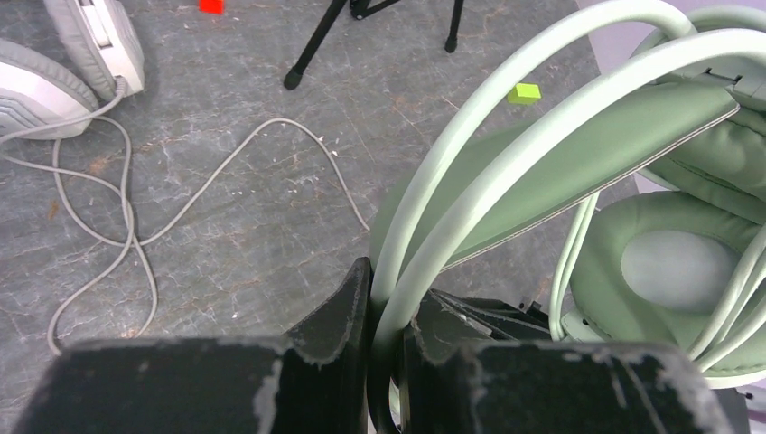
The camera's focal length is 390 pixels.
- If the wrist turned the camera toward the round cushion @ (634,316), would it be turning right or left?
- Right
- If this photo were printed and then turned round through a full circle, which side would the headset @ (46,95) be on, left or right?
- Left
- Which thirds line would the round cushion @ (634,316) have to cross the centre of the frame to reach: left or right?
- Left
